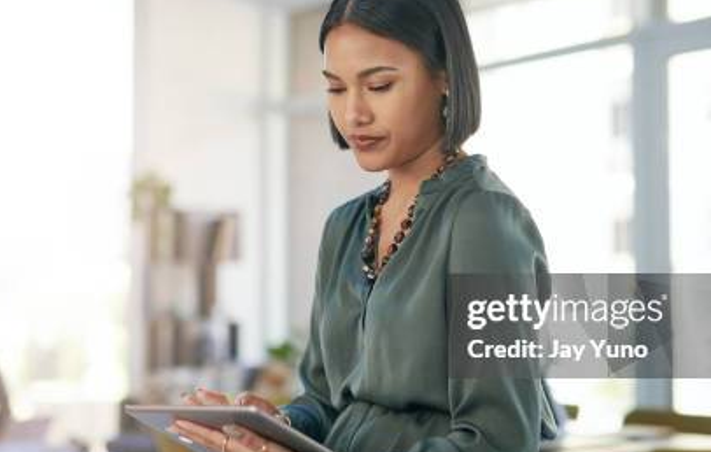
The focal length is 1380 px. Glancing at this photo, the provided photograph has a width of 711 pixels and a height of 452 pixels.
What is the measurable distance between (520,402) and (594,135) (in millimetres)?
6483

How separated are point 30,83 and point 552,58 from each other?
13.5 ft

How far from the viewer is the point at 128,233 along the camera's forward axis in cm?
1044

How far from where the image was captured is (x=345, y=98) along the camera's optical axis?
158 centimetres

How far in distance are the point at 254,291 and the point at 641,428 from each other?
19.9 ft

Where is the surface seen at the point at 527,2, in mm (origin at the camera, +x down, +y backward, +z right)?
(-1352, -8327, 1044)

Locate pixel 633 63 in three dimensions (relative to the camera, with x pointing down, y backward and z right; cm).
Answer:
(-88, -751, 151)

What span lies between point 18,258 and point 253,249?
74.3 inches

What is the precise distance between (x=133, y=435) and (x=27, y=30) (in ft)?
12.8

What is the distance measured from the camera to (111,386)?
10489 mm

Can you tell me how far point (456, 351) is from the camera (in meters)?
1.48

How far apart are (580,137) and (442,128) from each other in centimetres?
641

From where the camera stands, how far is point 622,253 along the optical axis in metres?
7.64

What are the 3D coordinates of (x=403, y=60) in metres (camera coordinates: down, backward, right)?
(-0.19, -1.55, 0.05)

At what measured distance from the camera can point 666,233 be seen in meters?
7.34

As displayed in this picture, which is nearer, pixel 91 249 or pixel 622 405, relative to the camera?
pixel 622 405

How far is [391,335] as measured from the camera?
4.99 ft

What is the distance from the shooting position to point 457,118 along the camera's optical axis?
1.57 metres

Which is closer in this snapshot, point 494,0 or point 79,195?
point 494,0

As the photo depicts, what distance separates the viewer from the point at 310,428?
171 cm

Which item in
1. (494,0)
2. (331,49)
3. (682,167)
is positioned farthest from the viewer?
(494,0)

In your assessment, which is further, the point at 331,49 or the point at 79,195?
the point at 79,195

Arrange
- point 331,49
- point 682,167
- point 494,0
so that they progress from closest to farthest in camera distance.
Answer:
1. point 331,49
2. point 682,167
3. point 494,0
